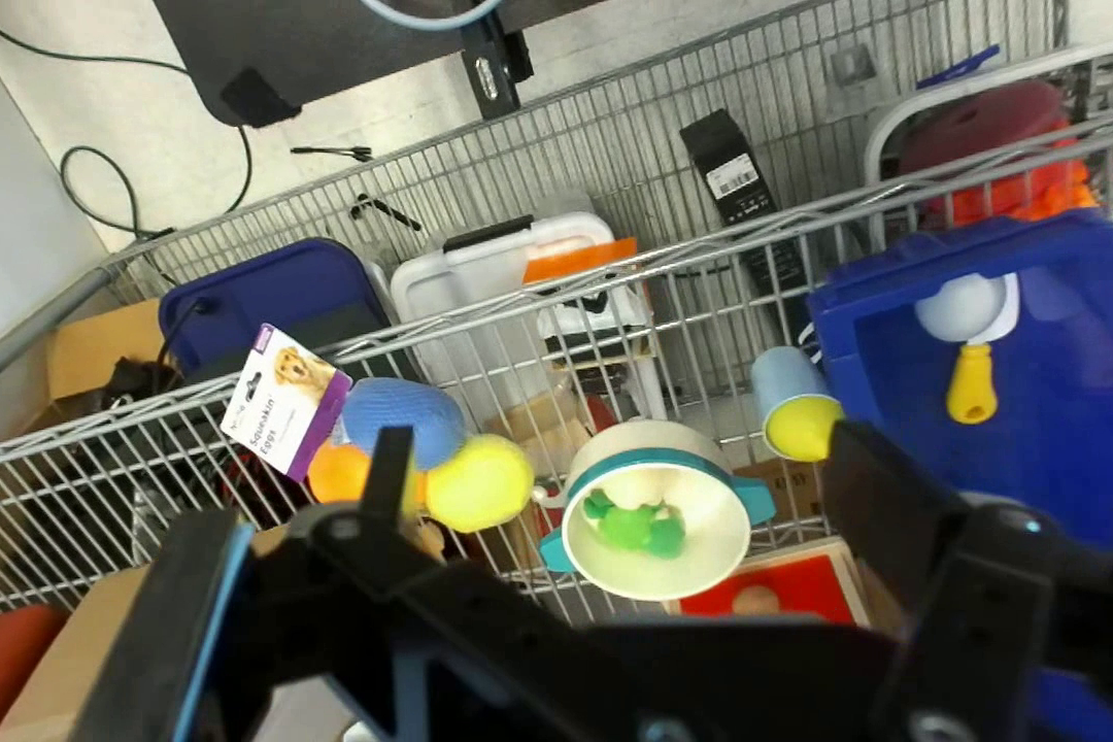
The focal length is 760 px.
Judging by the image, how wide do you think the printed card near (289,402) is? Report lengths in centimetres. 7.8 cm
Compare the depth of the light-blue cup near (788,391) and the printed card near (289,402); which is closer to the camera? The light-blue cup
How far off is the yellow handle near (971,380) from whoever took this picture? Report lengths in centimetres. 45.8 cm
